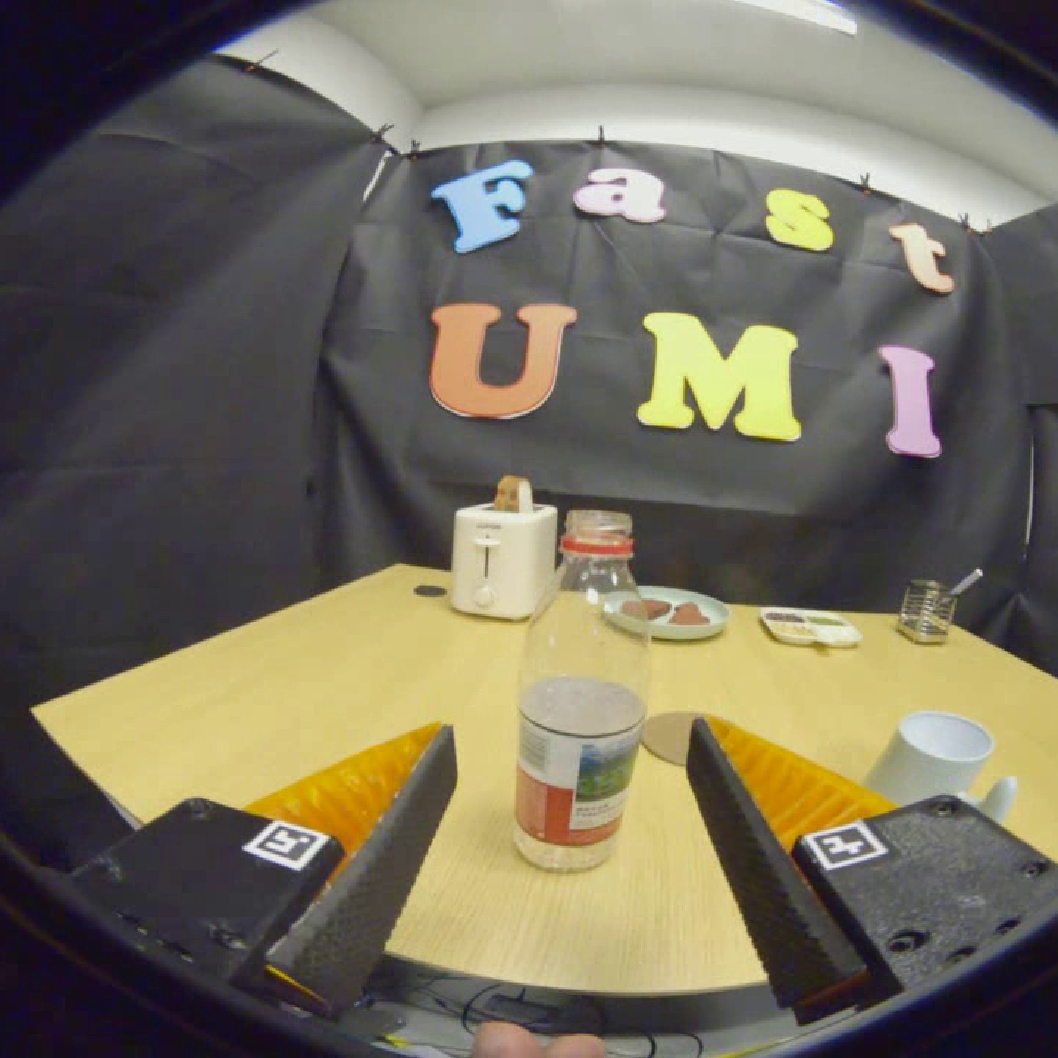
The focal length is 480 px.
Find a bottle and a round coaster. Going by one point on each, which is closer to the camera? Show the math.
Bottle: at (588, 641), depth ≈ 18.4 cm
Round coaster: at (666, 729), depth ≈ 37.1 cm
Comparison: 18.4 < 37.1
Closer: bottle
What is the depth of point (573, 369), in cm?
93.7
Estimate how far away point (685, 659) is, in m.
0.53
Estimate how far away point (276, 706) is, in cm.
32.6
